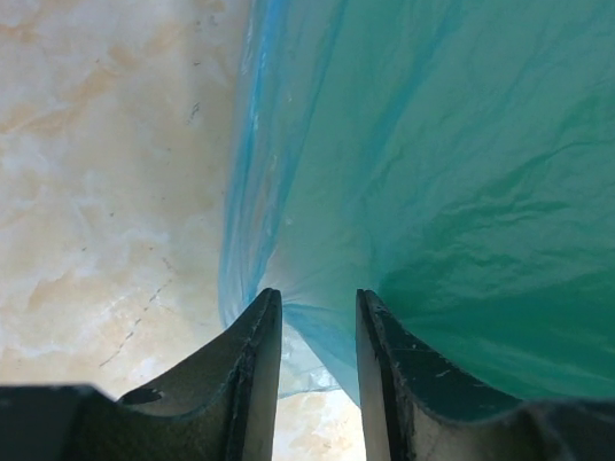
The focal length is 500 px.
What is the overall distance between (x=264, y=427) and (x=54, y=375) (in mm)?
140

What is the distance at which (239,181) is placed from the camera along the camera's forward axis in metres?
0.235

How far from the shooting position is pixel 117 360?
22.6 centimetres

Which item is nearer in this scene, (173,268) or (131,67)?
(131,67)

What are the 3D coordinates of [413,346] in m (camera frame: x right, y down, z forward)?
(0.022, 0.024, 0.103)

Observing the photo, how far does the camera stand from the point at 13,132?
0.194m

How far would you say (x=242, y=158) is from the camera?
0.234 metres

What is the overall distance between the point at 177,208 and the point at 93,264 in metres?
0.043

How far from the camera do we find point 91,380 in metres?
0.222

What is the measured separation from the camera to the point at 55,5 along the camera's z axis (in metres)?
0.193

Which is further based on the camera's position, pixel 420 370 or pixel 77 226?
pixel 77 226

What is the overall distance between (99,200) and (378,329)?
0.479 ft

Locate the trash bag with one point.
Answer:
(305,194)

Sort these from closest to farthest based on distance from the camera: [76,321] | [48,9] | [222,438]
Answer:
1. [222,438]
2. [48,9]
3. [76,321]

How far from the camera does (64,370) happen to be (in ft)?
0.712

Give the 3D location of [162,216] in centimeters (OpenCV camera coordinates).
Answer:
(-6.5, -0.6, 22.4)

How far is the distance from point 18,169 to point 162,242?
6.3 centimetres

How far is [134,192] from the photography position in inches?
8.56
